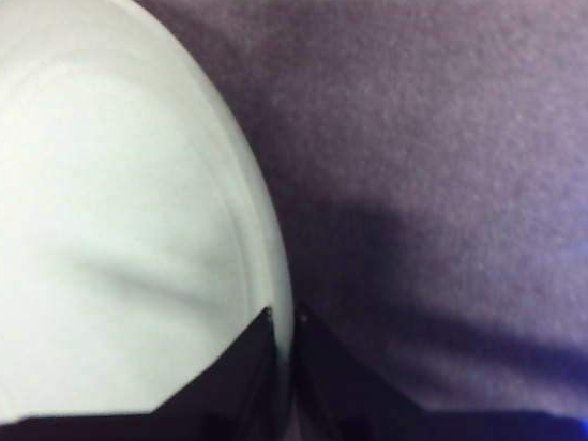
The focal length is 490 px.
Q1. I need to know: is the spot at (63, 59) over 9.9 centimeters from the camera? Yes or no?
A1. yes

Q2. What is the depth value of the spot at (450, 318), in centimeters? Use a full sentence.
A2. The spot at (450, 318) is at a depth of 12.7 centimeters.

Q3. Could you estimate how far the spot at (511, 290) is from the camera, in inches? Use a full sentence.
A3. Looking through the camera, the spot at (511, 290) is about 4.7 inches away.

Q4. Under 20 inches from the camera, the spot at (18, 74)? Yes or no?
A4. yes

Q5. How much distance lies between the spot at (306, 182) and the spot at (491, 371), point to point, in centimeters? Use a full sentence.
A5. distance from the spot at (306, 182) to the spot at (491, 371) is roughly 7.0 centimeters

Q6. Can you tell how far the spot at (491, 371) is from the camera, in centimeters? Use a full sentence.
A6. The estimated depth of the spot at (491, 371) from the camera is 12.4 centimeters.

